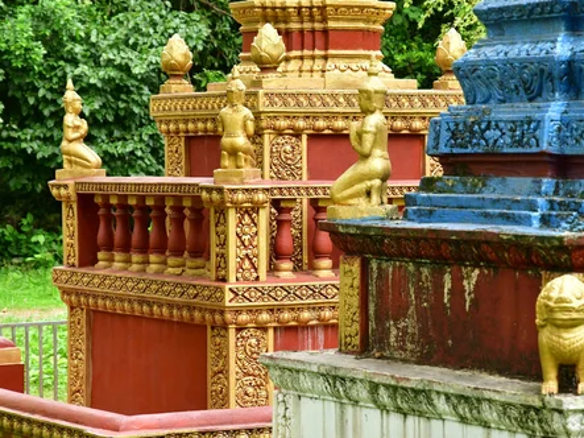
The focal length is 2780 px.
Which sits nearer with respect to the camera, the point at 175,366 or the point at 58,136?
the point at 175,366

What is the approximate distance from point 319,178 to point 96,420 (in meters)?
5.85

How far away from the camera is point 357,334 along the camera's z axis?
836cm

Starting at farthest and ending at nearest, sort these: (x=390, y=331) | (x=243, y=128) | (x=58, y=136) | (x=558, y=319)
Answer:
(x=58, y=136)
(x=243, y=128)
(x=390, y=331)
(x=558, y=319)

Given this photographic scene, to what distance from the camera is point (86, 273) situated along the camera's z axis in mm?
15278

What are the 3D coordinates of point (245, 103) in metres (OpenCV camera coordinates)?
(-0.26, -0.65, 15.58)

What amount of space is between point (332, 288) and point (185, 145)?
3.00 meters

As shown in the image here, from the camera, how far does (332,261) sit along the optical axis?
14650 mm

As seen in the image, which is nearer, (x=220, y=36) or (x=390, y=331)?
(x=390, y=331)

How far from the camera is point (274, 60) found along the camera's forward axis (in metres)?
15.6

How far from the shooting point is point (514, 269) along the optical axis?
7462 mm

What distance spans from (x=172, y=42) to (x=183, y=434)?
7.98m

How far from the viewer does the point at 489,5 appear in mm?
8223

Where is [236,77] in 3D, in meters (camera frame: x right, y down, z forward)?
(-0.28, -0.72, 14.16)

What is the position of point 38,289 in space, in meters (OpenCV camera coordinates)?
(-2.71, 0.76, 29.77)

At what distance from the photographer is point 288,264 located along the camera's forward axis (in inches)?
556

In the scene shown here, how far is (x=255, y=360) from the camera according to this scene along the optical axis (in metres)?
13.8

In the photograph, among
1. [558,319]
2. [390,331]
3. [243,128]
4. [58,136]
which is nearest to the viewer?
[558,319]

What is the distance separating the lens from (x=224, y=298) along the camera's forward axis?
13593 millimetres

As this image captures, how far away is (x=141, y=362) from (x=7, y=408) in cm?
407

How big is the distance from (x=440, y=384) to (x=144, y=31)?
25411 mm

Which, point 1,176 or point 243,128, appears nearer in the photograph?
point 243,128

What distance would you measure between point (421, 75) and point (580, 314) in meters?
30.7
